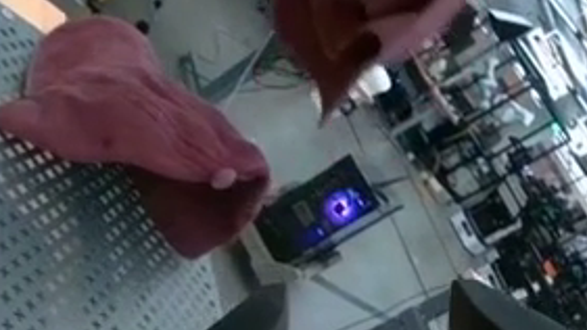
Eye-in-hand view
From this vantage point, how far off is the point at [163, 295]? Use cm. Roughly is fine. Don't use digits.
forty-eight centimetres
which is nearer, the point at [264, 253] or the point at [67, 26]
the point at [67, 26]
For the point at [184, 168] and the point at [573, 138], which is farther from the camera?
the point at [573, 138]
Quick one: depth of the point at [379, 308]? Use cm. Roughly is fine. Don't use digits.
four hundred seventeen centimetres
what's the real distance the point at [379, 308] to the point at [163, 295]
Use cm. Roughly is fine. Don't use digits.
three hundred eighty-four centimetres
